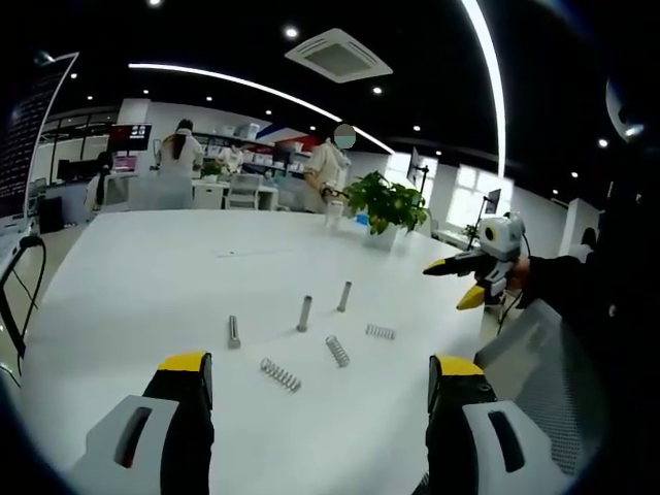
[request] How far does the camera sit from pixel x=248, y=238?
[reply] 686 millimetres
[request] how far the potted plant @ x=387, y=206 from pixel x=240, y=359
[reply] 801 millimetres
[request] Check whether the distance from the camera to pixel x=425, y=127 exceeds 3000 millimetres. Return a boolean.
[reply] True
[request] Work out which of pixel x=420, y=146 and the potted plant @ x=387, y=206 is closer to the camera.
[reply] The potted plant @ x=387, y=206
[request] Report the depth value at pixel x=322, y=244.
[reply] 814 millimetres
